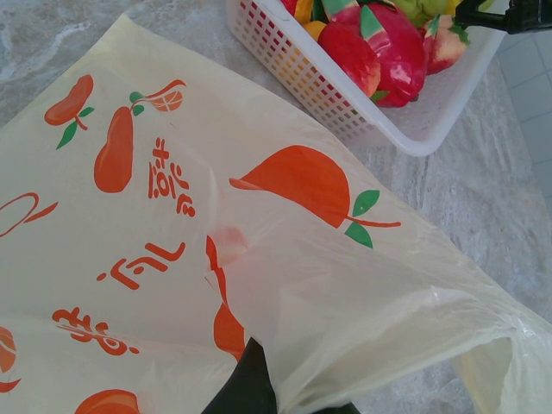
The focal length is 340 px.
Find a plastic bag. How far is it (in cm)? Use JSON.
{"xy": [117, 167], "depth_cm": 24.5}
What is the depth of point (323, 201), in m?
0.151
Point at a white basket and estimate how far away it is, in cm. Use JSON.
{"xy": [418, 127], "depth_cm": 32.7}
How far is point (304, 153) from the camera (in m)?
0.167
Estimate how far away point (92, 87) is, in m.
0.269
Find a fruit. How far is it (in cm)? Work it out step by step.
Pixel: (340, 40)
Endpoints: (326, 26), (379, 82)
Span in pixels = √((379 - 326)² + (82 - 26)²) = 77 px
Physical span ≈ 6.8 cm
Depth = focal length · physical span / span in pixels = 340 · 6.8 / 77 = 30.0 cm
